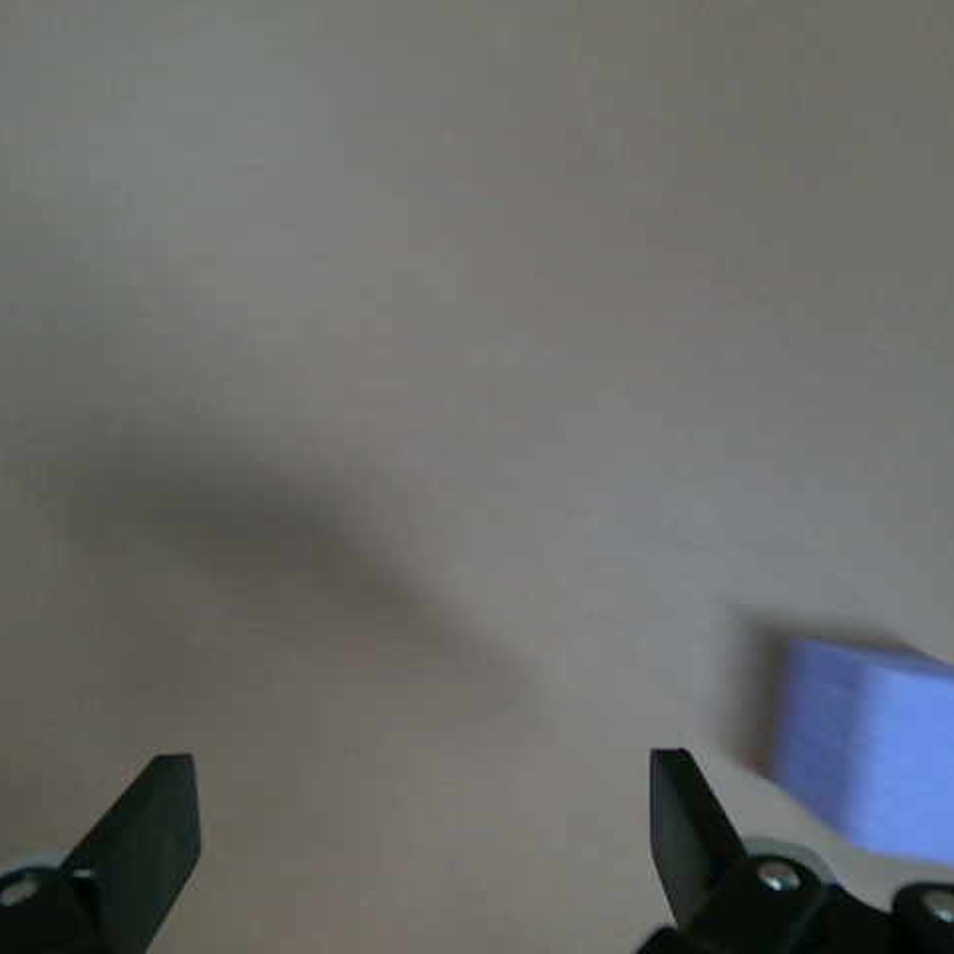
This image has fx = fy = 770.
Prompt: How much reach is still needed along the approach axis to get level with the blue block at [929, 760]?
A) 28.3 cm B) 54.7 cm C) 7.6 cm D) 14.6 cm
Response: C

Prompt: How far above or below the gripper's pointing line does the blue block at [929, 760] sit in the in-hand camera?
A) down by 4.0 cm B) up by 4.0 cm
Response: A

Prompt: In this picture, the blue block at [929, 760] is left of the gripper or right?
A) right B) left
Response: A

